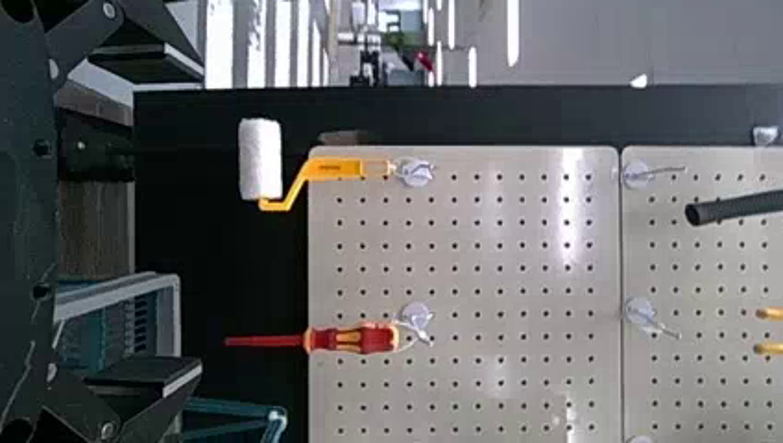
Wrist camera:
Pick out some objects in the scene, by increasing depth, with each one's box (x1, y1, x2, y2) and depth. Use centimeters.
- yellow paint roller: [238, 118, 395, 212]; 40.3 cm
- red screwdriver: [225, 321, 399, 354]; 42.6 cm
- black tube: [685, 190, 783, 227]; 42.9 cm
- metal pegboard hook: [393, 303, 434, 353]; 49.9 cm
- metal pegboard hook: [624, 297, 681, 340]; 50.3 cm
- metal pegboard hook: [392, 157, 434, 188]; 50.3 cm
- metal pegboard hook: [622, 161, 687, 188]; 50.5 cm
- beige pegboard: [308, 146, 620, 443]; 50.6 cm
- beige pegboard: [622, 148, 783, 443]; 50.7 cm

